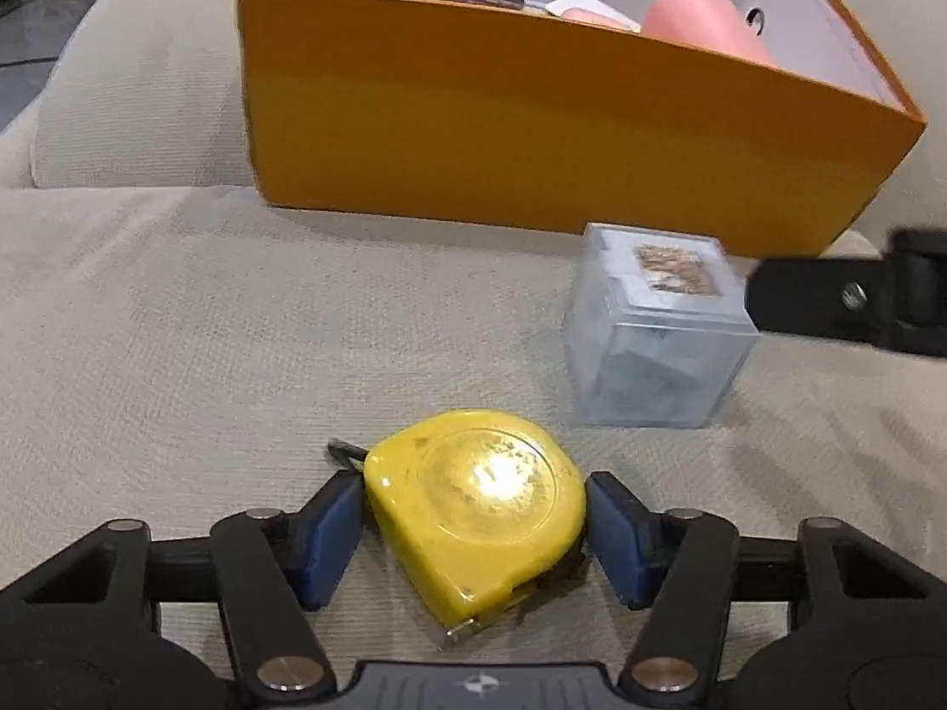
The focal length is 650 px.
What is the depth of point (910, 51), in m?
0.401
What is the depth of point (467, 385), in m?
0.206
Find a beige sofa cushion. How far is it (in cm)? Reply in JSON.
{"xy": [92, 347], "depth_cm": 19.0}
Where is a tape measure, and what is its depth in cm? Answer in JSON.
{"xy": [473, 505], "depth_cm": 13.4}
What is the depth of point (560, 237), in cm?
27.9
